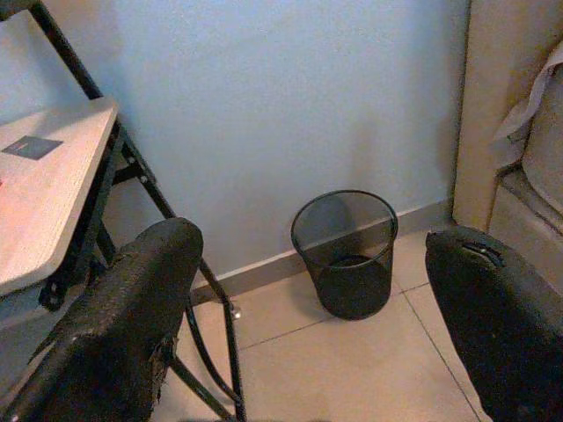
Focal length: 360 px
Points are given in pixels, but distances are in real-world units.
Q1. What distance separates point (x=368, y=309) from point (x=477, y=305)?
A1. about 88.0 cm

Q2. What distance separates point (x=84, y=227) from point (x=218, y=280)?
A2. about 62.0 cm

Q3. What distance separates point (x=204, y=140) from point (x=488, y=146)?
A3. about 59.9 cm

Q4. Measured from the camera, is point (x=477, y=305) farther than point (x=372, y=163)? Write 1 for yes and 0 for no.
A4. 0

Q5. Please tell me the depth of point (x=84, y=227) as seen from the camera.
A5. about 43.8 cm

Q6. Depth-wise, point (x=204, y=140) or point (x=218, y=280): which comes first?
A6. point (x=204, y=140)

